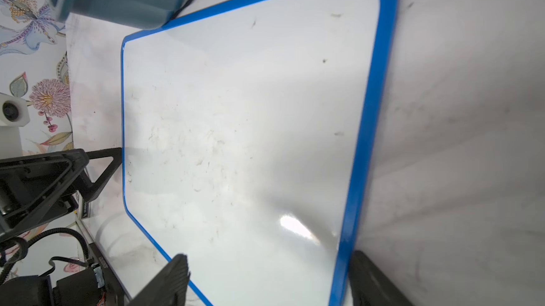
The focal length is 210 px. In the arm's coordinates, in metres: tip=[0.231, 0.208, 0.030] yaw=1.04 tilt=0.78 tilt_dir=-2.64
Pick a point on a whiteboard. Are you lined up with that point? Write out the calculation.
Whiteboard: pixel (252, 84)
Going straight down, the gripper lands at: (298, 248)
Error right in the image ≈ -0.032 m
Error up in the image ≈ 0.084 m
Image right, in the arm's axes = (cos(yaw), sin(yaw)) = (cos(1.04), sin(1.04)) = (0.506, 0.862)
Image up, in the arm's axes = (-sin(yaw), cos(yaw)) = (-0.862, 0.506)
Move = error right × image right + error up × image up = -0.032 × (0.506, 0.862) + 0.084 × (-0.862, 0.506) = (-0.089, 0.015) m
Goal = tip + move = (0.231, 0.208) + (-0.089, 0.015) = (0.142, 0.223) m
Distance to move = √((-0.089)² + 0.015²) = 0.090 m
Lined up (within 0.02 m)? 0.090 ≥ 0.02, so no
